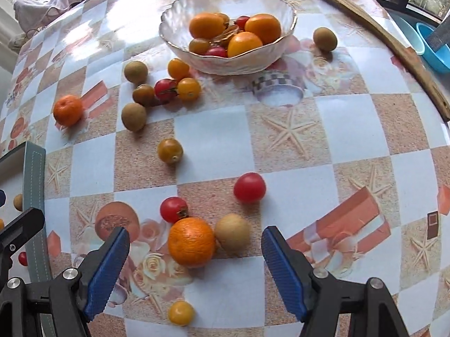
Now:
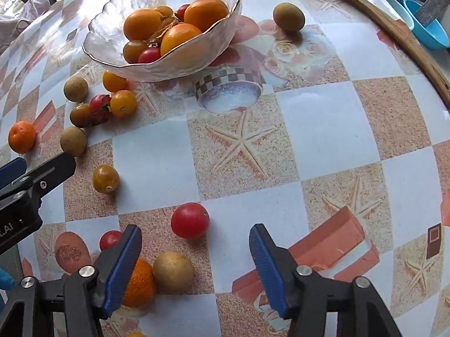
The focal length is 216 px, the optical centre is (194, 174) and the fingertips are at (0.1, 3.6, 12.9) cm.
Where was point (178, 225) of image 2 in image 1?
[241, 190]
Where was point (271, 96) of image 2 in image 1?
[311, 99]
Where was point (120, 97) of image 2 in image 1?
[188, 83]
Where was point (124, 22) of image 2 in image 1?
[190, 21]
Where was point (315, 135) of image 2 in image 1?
[343, 131]
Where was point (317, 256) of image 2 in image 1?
[345, 224]
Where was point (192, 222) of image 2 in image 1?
[254, 188]
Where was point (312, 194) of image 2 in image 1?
[341, 175]
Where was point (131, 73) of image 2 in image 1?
[204, 64]
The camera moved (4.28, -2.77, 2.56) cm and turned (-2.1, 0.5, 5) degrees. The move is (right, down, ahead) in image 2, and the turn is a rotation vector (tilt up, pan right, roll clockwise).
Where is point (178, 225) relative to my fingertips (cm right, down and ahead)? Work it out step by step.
Match in image 1: (241, 190)
Lens distortion: small
Without the rotation = (241, 190) rotated by (2.1, -0.5, -5) degrees = (240, 178)
Parallax in x = 240 - 178 = 62 px
Pixels from centre = 240 - 194 = 46 px
Depth = (focal length * move right - pixels from centre * move ahead) / parallax = (216 * 4.28 - 46 * 2.56) / 62 = (924.48 - 117.76) / 62 = 806.72 / 62 = 13.0 cm
Right of the camera = (x - centre x) * depth / focal length = (178 - 194) * 13.0 / 216 = -1.0 cm
Down from the camera = (y - centre y) * depth / focal length = (225 - 174) * 13.0 / 216 = 3.1 cm
From the fingertips = (right, down, depth) - fingertips = (-1.0, 3.1, 13.0) - (0.1, 3.6, 12.9) = (-1.1, -0.5, 0.1) cm
Would the fingertips close on that exact spot? yes
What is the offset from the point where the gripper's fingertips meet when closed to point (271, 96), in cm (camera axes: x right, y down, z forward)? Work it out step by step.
Match in image 1: (311, 99)
Lens distortion: too large to triangulate
Depth ~ 13.7 cm
Right of the camera ~ 5.4 cm
Down from the camera ~ -5.5 cm
From the fingertips = (right, down, depth) - fingertips = (5.4, -5.5, 13.7) - (0.1, 3.6, 12.9) = (5.3, -9.1, 0.8) cm
Would the fingertips close on that exact spot? no
